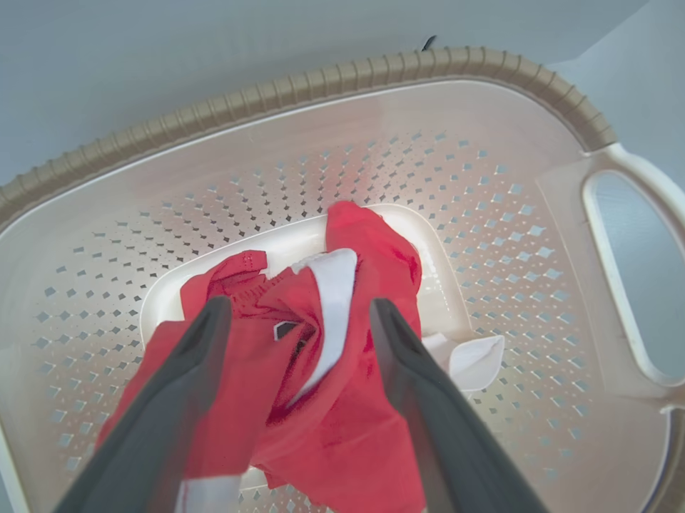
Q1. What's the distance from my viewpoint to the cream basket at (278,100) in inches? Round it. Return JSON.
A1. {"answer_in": 5}

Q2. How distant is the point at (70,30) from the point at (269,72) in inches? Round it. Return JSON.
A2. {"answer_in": 4}

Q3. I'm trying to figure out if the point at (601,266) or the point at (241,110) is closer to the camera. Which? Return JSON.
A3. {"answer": "point at (241,110)"}

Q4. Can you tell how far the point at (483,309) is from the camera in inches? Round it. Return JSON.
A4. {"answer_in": 9}

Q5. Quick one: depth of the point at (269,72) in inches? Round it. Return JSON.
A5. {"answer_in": 7}

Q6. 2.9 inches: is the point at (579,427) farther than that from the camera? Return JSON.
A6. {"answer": true}

